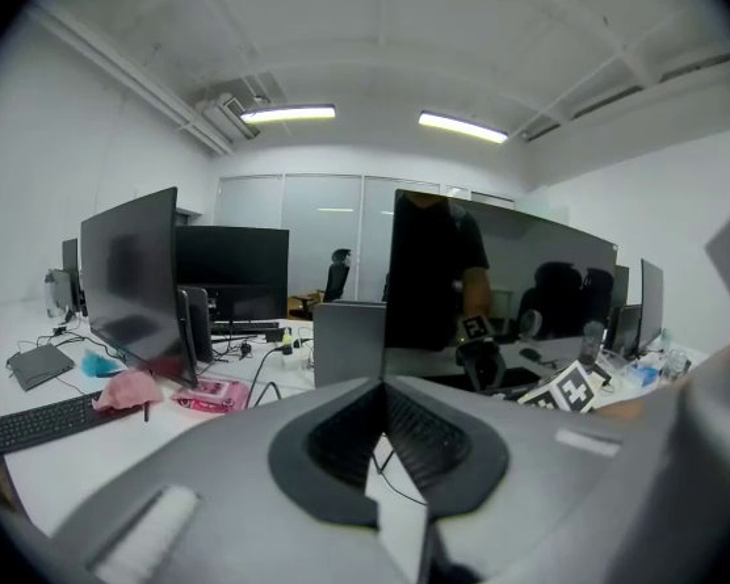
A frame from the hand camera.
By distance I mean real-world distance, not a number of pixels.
pixel (x=360, y=131) to pixel (x=529, y=158) straight line = 10.3 feet
pixel (x=360, y=197) to pixel (x=523, y=247) straight line = 8.9 feet
pixel (x=342, y=187) to pixel (x=470, y=357) straight line = 9.4 feet
